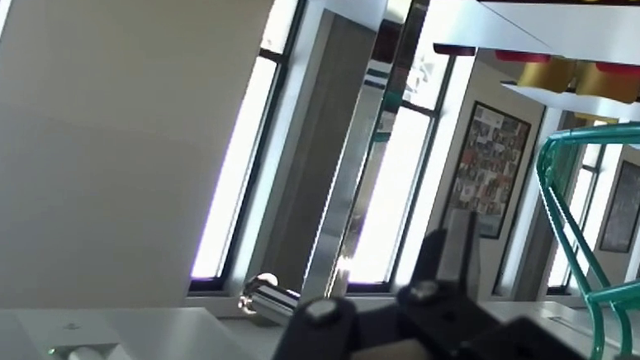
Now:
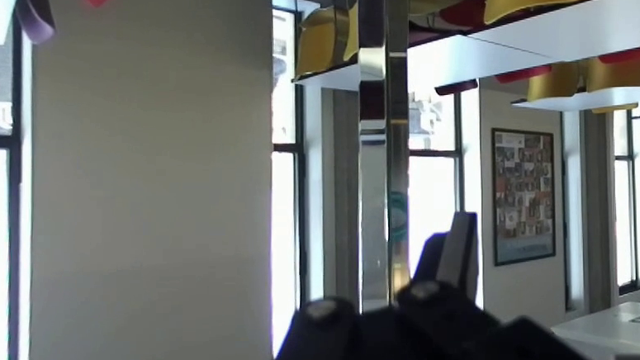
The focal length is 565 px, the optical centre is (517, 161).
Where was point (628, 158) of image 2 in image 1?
[594, 170]
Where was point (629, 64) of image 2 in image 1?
[622, 79]
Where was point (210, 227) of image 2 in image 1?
[174, 108]
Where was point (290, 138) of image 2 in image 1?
[278, 47]
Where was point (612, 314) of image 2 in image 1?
[535, 308]
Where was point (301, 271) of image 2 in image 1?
[251, 178]
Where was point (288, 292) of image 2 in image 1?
[232, 194]
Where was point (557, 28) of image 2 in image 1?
[566, 22]
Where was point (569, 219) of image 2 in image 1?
[521, 209]
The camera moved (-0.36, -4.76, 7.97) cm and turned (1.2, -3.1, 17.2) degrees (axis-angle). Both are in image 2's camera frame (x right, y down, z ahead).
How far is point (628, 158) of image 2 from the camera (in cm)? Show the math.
In image 1: (594, 170)
Lens distortion: small
Corrected for the turn = (594, 170) rotated by (-1.2, 3.1, -17.2) degrees = (626, 154)
Disparity in y = 154 - 158 = -4 px, too small to triangulate
Depth by eye ≈ 687.3 cm
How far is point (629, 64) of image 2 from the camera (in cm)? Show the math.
In image 1: (622, 79)
Lens distortion: small
Corrected for the turn = (622, 79) rotated by (-1.2, 3.1, -17.2) degrees = (626, 58)
Disparity in y = 58 - 64 = -6 px, too small to triangulate
Depth by eye ≈ 357.6 cm
